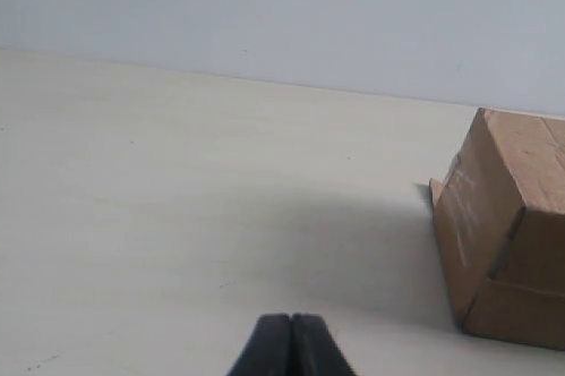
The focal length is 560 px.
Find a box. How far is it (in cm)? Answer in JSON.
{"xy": [555, 242], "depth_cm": 31.9}
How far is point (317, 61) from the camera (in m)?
0.657
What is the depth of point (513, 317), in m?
0.354
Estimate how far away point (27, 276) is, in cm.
36.5
